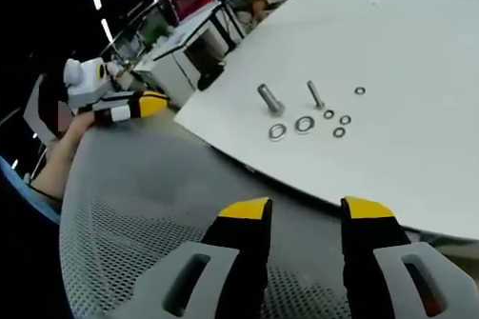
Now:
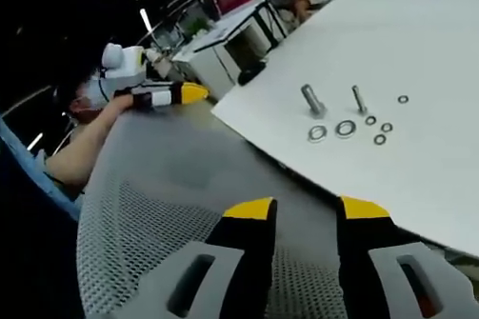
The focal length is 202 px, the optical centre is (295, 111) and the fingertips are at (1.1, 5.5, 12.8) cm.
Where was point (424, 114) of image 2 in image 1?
[384, 104]
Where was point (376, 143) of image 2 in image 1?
[336, 136]
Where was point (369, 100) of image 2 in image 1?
[325, 94]
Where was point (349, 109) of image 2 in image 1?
[307, 105]
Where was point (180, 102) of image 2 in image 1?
[139, 115]
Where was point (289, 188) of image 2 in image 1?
[261, 190]
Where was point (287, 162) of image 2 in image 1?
[253, 164]
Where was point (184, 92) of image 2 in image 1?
[142, 105]
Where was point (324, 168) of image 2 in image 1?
[287, 165]
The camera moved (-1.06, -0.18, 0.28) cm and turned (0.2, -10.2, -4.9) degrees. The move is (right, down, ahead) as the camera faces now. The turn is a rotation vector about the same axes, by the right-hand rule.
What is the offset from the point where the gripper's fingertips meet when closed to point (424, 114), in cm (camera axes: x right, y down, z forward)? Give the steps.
Match in image 1: (384, 104)
Lens distortion: too large to triangulate
Estimated depth ≈ 27.4 cm
Right of the camera ≈ 20.4 cm
Down from the camera ≈ 0.5 cm
Offset = (right, down, depth) - fingertips = (20.4, 0.5, 27.4) - (1.1, 5.5, 12.8) = (19.3, -5.0, 14.6) cm
If I closed now, would that point be between the fingertips? no
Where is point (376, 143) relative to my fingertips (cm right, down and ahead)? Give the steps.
Match in image 1: (336, 136)
Lens distortion: small
Corrected for the turn = (336, 136) rotated by (-0.2, 10.2, 4.9) degrees = (373, 143)
Shift in x = 373 - 376 = -3 px, too small to triangulate
Estimated depth ≈ 28.7 cm
Right of the camera ≈ 12.3 cm
Down from the camera ≈ 4.9 cm
Offset = (right, down, depth) - fingertips = (12.3, 4.9, 28.7) - (1.1, 5.5, 12.8) = (11.2, -0.6, 15.9) cm
If I closed now, would that point be between the fingertips? no
